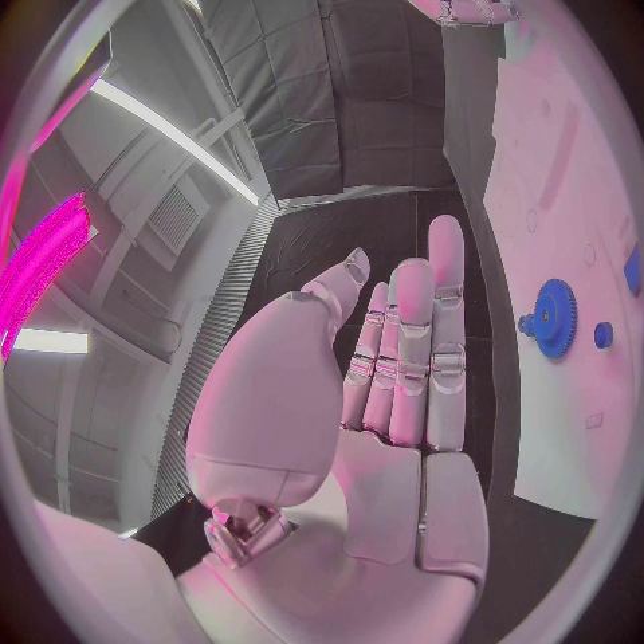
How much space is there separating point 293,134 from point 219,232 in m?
1.119

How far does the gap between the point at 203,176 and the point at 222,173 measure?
21.82 inches

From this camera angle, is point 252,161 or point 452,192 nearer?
point 452,192

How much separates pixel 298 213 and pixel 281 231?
173mm

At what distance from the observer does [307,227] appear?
1176 millimetres

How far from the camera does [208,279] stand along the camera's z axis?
1.351 m

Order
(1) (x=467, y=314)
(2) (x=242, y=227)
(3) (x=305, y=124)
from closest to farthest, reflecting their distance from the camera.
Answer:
(1) (x=467, y=314) < (3) (x=305, y=124) < (2) (x=242, y=227)

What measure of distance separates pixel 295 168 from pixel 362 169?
1.531ft

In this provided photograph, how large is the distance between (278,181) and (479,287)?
4.599ft

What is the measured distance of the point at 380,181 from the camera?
1055 mm

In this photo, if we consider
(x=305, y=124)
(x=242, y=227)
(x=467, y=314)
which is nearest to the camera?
(x=467, y=314)

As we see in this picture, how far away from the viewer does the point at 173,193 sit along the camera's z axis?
3.886ft

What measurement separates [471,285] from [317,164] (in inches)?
42.80

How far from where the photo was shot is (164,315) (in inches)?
47.40

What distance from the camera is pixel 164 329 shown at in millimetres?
1191

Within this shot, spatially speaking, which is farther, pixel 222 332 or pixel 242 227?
pixel 242 227

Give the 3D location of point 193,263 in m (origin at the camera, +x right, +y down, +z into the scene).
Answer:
(-1.236, -0.450, 1.419)

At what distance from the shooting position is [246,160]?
2.036 m

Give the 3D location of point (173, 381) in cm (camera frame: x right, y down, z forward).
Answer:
(-110.3, 33.8, 103.1)

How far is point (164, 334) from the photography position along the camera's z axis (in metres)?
1.173

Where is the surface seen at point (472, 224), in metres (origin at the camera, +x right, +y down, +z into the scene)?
(0.298, -0.160, 0.279)

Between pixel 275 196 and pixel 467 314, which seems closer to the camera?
pixel 467 314

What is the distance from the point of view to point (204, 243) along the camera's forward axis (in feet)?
5.000
